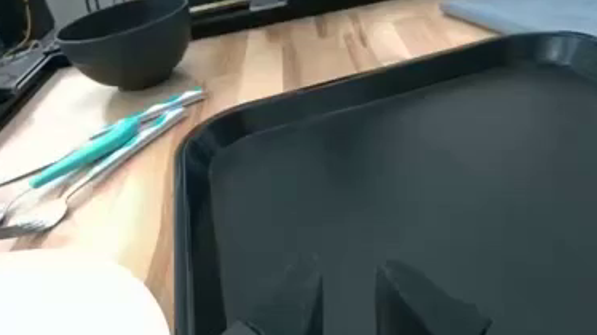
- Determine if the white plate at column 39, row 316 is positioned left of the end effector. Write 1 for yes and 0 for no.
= 1
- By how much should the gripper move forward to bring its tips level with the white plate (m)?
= 0.174
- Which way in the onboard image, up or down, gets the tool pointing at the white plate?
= down
